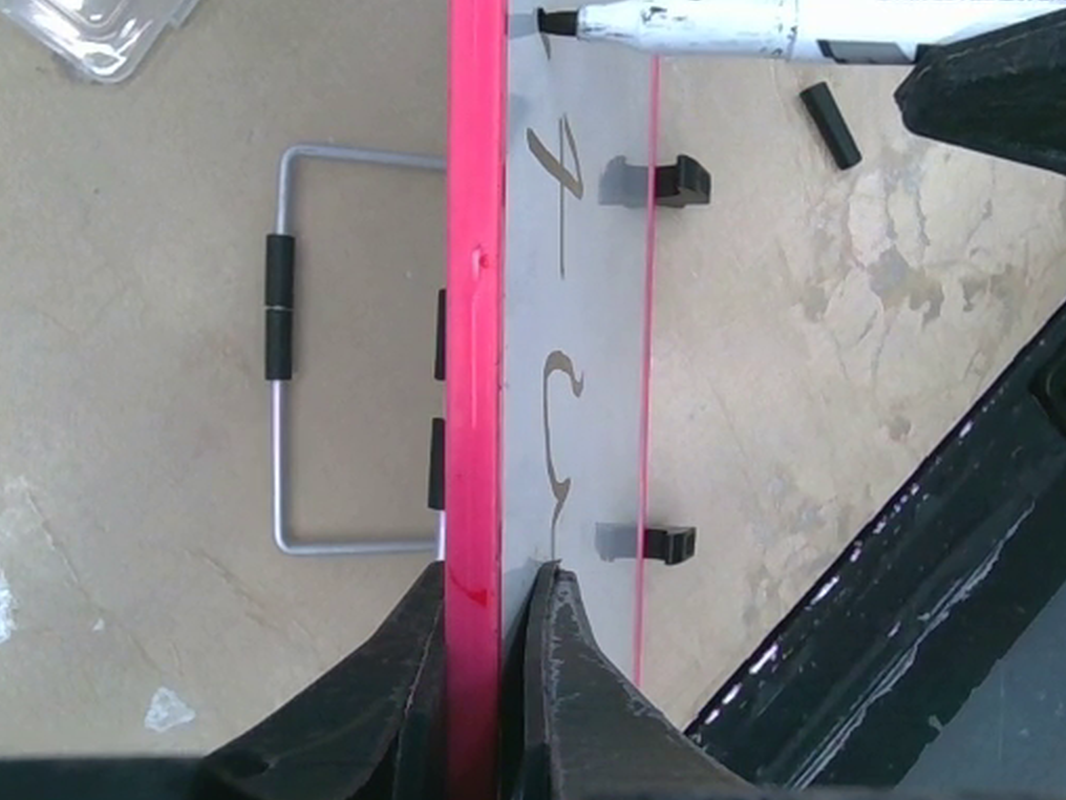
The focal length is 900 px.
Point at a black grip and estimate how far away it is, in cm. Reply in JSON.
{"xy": [280, 244], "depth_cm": 33.0}
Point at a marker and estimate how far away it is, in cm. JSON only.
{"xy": [806, 24], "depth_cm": 12.0}
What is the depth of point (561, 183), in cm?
13.7
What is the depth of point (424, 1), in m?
0.346
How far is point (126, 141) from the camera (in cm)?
31.4
